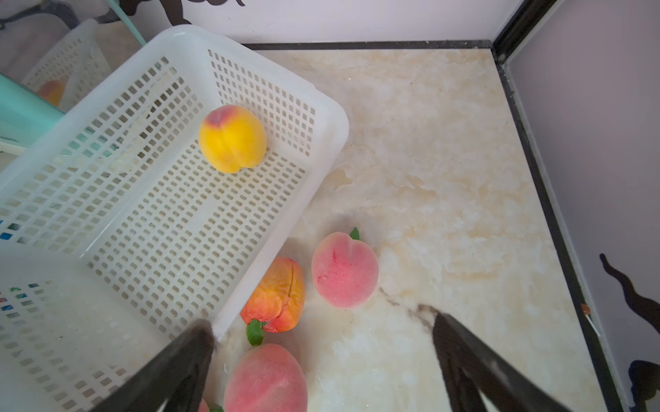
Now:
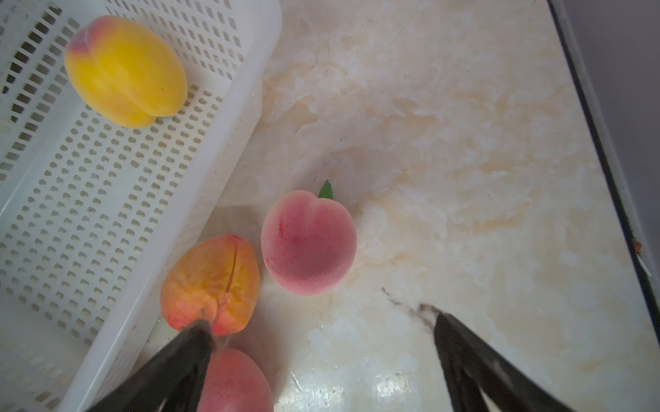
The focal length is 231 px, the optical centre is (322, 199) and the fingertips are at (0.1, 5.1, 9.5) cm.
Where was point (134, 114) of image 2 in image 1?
[233, 165]
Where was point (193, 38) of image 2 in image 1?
[278, 121]
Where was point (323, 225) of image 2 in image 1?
[360, 257]
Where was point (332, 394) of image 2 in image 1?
[348, 396]
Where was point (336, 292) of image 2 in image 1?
[356, 313]
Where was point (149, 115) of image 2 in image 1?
[239, 166]
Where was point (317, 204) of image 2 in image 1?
[355, 243]
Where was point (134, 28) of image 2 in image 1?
[247, 114]
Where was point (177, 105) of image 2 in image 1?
[258, 161]
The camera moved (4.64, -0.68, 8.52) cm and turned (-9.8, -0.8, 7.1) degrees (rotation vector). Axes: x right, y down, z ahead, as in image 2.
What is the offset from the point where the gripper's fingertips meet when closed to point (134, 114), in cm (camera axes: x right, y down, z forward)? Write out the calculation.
In image 1: (233, 165)
Lens distortion: small
Without the rotation = (233, 165) rotated by (9.8, 0.8, -7.1) degrees = (227, 135)
Shift in x = 227 - 134 = 93 px
Pixels from centre = 227 - 322 = -95 px
Depth = (focal length * move right - pixels from centre * move ahead) / shift = (231 * 4.64 - (-95) * 8.52) / 93 = (1071.84 - (-809.4)) / 93 = 1881.24 / 93 = 20.2 cm
Right of the camera ≈ -16.4 cm
Down from the camera ≈ -6.9 cm
Offset = (right, down, depth) - fingertips = (-16.4, -6.9, 20.2) - (0.1, 5.1, 9.5) = (-16.5, -12.0, 10.7) cm
Between the fingers? no
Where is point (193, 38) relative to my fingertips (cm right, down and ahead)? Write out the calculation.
In image 1: (278, 121)
Lens distortion: small
Without the rotation = (278, 121) rotated by (9.8, 0.8, -7.1) degrees = (266, 81)
Shift in x = 266 - 193 = 73 px
Pixels from centre = 266 - 322 = -56 px
Depth = (focal length * move right - pixels from centre * move ahead) / shift = (231 * 4.64 - (-56) * 8.52) / 73 = (1071.84 - (-477.12)) / 73 = 1548.96 / 73 = 21.2 cm
Right of the camera ≈ -11.9 cm
Down from the camera ≈ -13.8 cm
Offset = (right, down, depth) - fingertips = (-11.9, -13.8, 21.2) - (0.1, 5.1, 9.5) = (-12.0, -18.9, 11.7) cm
Between the fingers? no
